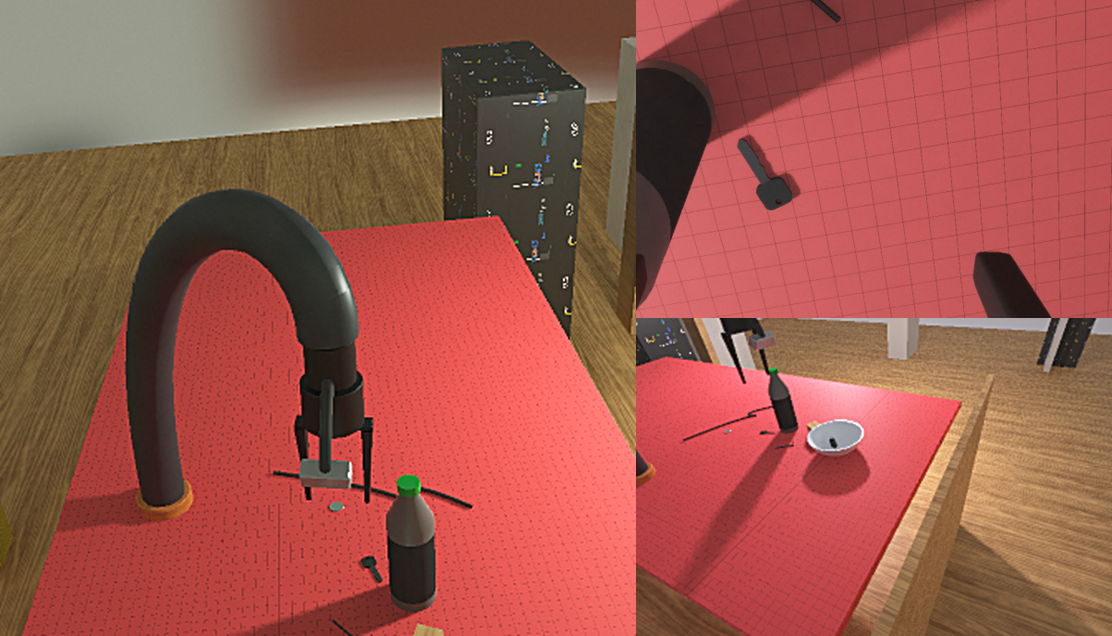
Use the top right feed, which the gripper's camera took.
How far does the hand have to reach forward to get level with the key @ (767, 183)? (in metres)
Looks like 0.203 m.
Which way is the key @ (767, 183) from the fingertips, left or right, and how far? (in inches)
Should be 1.1 in to the left.
